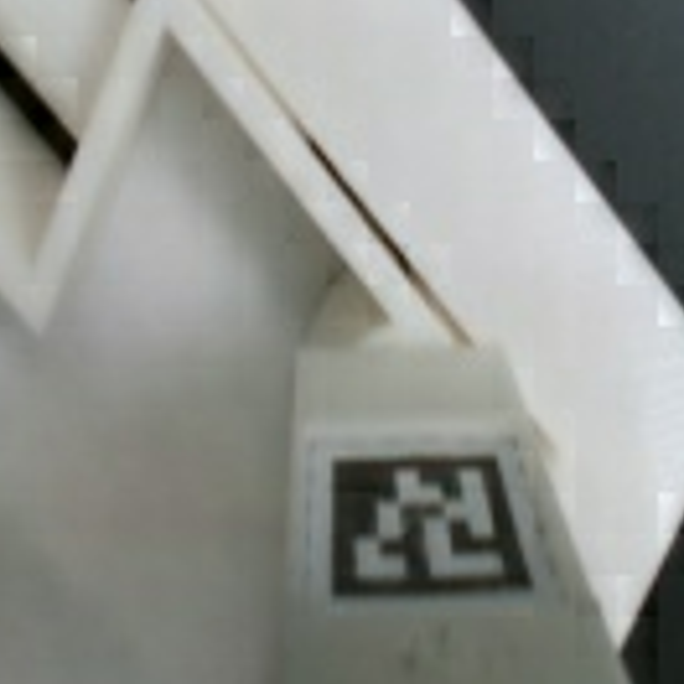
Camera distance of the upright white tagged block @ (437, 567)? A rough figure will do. 8 cm.
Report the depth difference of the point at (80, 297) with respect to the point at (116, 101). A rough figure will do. 3 cm.
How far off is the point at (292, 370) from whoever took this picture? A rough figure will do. 15 cm.
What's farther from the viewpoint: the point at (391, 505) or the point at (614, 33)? The point at (614, 33).
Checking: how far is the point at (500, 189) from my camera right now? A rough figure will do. 12 cm.
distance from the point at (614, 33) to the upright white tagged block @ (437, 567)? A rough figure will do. 8 cm.
